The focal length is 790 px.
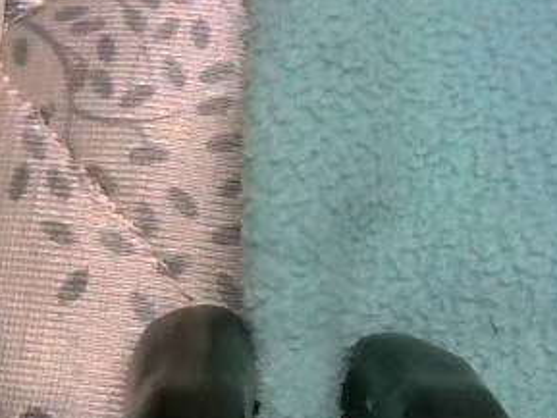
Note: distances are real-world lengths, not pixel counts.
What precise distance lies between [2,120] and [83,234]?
22mm

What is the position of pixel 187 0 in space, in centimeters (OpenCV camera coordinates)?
(-1.3, -2.9, 11.2)

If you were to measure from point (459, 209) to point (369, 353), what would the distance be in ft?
0.089

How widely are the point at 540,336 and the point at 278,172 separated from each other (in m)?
0.039

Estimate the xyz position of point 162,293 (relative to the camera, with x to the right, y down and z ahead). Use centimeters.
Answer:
(-1.4, 1.0, 9.1)

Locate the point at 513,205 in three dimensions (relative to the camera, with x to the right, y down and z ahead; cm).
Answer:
(3.1, 0.0, 10.5)

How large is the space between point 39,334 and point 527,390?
6.1 cm

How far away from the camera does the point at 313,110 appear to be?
10.3 centimetres

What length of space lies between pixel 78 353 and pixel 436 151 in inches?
2.11

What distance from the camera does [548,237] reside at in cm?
10.3

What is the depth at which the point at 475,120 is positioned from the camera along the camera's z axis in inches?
4.27

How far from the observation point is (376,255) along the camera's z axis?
0.098 metres

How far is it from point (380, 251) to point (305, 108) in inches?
0.82

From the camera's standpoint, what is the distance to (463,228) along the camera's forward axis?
10.2 cm

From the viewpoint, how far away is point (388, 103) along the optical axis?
0.347 ft

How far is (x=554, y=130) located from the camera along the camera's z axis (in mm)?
109

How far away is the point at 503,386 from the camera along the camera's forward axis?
0.094 m

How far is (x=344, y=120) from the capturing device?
10.3cm
